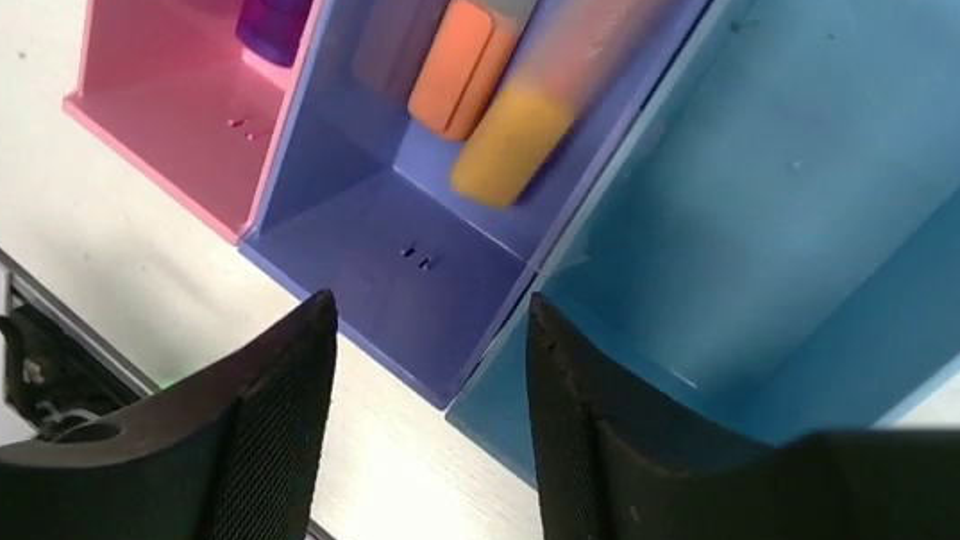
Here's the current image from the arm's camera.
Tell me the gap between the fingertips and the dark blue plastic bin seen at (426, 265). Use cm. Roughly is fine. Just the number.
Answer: 7
